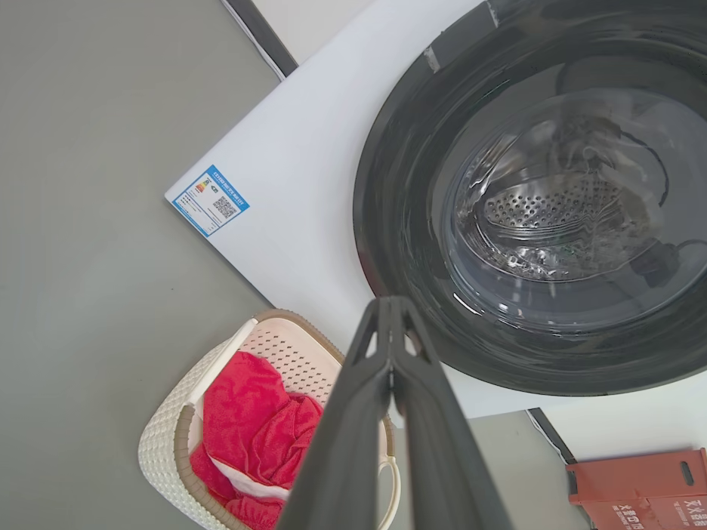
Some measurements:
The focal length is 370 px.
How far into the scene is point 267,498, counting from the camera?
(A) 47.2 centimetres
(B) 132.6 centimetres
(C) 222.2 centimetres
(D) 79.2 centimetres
A

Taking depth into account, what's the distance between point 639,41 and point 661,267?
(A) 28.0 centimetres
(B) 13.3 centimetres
A

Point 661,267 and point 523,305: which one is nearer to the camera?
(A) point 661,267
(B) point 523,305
A

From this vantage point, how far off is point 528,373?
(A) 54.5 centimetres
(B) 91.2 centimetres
A

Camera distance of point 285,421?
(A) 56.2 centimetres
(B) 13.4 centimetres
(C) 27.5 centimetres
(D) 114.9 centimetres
A

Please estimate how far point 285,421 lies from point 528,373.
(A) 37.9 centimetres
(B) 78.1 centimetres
A

